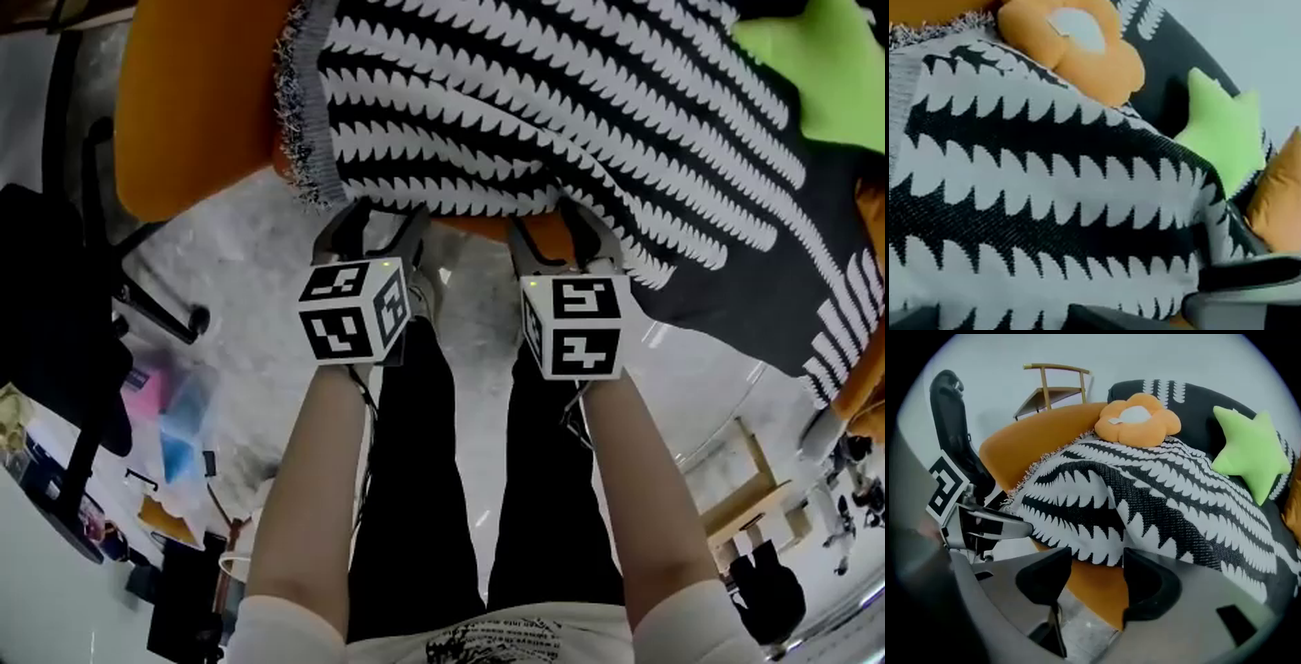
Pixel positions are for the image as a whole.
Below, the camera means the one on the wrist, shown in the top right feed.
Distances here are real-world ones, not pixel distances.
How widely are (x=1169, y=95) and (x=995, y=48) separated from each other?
489 mm

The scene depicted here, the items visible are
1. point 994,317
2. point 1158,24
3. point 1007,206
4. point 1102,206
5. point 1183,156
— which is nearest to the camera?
point 994,317

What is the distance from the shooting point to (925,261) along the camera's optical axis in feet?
0.223

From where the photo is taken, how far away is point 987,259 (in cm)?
8.4

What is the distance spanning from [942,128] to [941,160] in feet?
0.068

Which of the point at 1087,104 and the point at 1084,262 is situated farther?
the point at 1087,104

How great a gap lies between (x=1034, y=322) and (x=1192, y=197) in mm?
123

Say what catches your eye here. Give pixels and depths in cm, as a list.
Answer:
- blanket [1036, 209]: 10.8 cm

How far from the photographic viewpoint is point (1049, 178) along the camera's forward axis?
117 millimetres

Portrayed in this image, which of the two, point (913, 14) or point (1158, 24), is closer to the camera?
point (913, 14)

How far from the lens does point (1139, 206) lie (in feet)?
0.441

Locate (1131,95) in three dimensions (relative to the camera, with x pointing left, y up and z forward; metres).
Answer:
(-0.095, 0.170, 0.585)

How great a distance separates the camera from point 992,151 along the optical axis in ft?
0.352

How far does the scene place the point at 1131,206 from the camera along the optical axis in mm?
133

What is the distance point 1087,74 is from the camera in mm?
363

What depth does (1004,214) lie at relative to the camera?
98mm

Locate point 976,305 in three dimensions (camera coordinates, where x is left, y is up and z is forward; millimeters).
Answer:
(46, -60, 74)

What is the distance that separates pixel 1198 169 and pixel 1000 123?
127 mm
